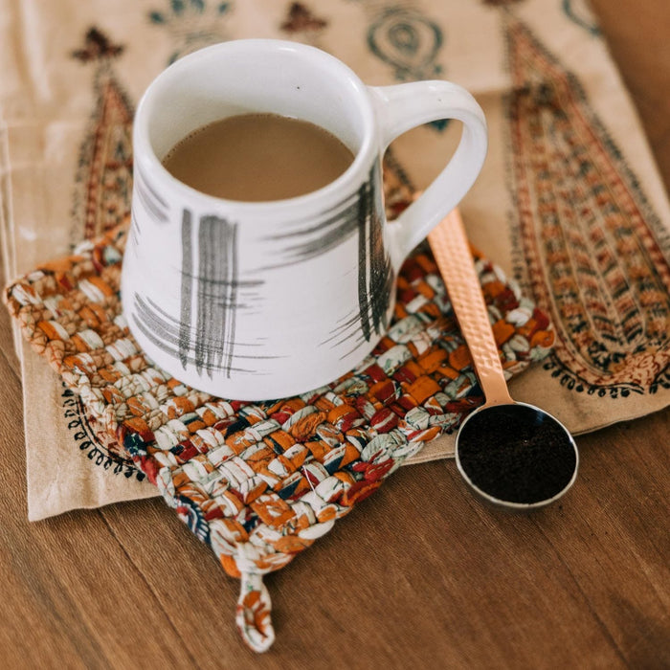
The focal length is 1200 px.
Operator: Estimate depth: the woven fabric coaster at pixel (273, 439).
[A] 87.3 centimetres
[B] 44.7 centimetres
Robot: [B]
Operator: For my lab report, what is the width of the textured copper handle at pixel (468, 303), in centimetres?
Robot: 1.2 centimetres
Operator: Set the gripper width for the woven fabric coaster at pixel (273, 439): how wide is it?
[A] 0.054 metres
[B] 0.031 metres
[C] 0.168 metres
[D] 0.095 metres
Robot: [C]
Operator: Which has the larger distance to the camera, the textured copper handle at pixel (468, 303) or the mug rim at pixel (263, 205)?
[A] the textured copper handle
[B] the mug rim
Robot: [A]
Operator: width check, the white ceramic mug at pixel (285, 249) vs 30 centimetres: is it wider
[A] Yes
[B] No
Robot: [B]
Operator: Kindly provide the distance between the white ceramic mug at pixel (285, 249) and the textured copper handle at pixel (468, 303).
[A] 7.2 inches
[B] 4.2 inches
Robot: [B]
